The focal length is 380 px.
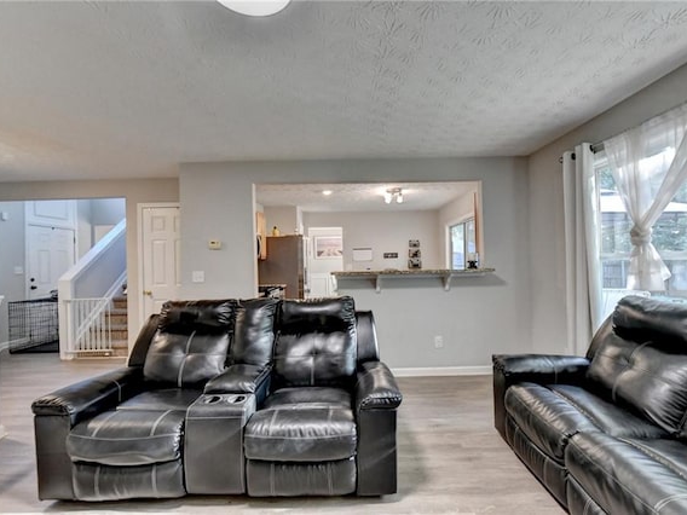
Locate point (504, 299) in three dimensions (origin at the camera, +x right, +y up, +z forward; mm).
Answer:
(1895, -489, 4466)

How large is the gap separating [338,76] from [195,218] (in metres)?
2.67

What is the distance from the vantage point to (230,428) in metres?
1.98

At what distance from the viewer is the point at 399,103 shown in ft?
9.42

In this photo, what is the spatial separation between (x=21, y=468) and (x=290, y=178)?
3.36 meters

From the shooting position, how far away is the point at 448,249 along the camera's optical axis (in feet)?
26.7

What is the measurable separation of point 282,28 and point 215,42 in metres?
0.40

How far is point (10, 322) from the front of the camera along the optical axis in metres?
6.06

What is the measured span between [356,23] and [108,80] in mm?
1665

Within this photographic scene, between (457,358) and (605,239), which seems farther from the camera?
(457,358)

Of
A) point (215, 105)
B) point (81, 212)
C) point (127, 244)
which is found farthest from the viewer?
point (81, 212)

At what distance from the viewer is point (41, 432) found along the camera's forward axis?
6.54 feet

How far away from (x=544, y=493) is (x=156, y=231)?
510 cm

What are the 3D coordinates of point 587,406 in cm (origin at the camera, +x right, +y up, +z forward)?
(133, -82, 208)

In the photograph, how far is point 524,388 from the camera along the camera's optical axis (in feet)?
7.83

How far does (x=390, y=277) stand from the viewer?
14.7 feet

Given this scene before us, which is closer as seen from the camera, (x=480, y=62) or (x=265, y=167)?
(x=480, y=62)

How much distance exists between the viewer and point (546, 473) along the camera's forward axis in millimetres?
1982

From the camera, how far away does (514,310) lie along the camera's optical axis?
14.6 ft

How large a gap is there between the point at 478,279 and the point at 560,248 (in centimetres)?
95

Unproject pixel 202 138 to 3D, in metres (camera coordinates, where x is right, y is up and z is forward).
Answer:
(-1.34, 1.13, 3.58)

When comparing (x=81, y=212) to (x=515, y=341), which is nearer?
(x=515, y=341)

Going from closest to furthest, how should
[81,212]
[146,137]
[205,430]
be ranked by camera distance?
[205,430]
[146,137]
[81,212]
